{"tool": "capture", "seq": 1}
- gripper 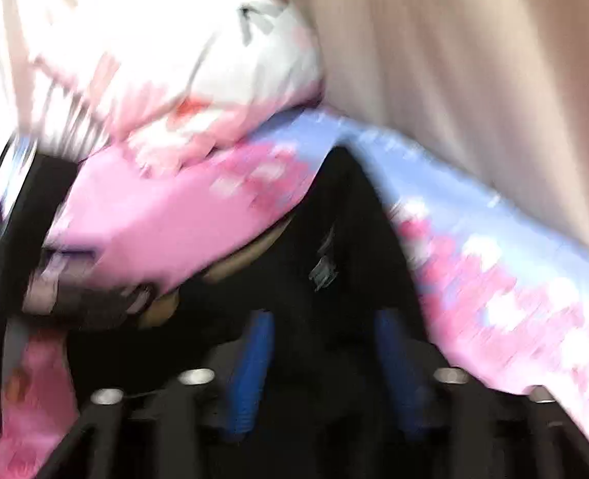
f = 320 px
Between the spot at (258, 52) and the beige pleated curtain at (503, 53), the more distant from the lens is the spot at (258, 52).
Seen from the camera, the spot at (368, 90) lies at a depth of 40.0cm.
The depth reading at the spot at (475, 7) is 20.3cm.
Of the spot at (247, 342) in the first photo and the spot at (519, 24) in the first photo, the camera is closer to the spot at (247, 342) in the first photo.
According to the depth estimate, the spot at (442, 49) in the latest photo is 27.1cm from the camera.
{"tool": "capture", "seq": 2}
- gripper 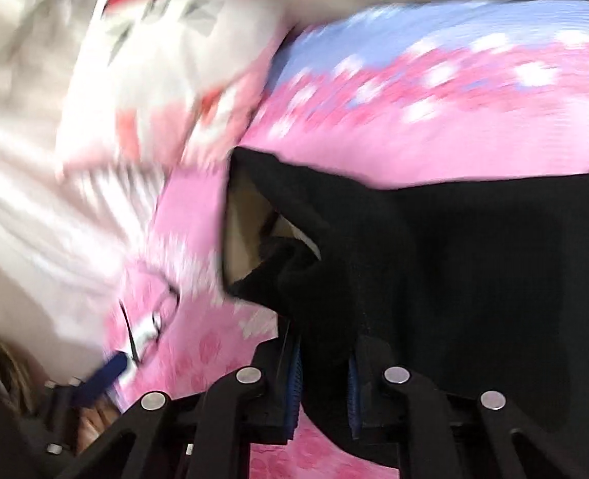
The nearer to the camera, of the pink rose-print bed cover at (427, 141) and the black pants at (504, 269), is the black pants.
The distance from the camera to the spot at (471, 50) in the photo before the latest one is 24.0cm.
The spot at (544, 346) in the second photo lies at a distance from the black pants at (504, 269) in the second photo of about 5.3cm.
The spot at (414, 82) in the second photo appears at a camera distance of 31.7cm.
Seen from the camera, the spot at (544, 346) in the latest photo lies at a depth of 12.9cm.
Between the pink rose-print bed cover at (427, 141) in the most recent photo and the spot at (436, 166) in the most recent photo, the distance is 3.3cm.
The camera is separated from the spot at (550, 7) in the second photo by 21.9cm.
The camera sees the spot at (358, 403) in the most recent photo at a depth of 7.0cm.
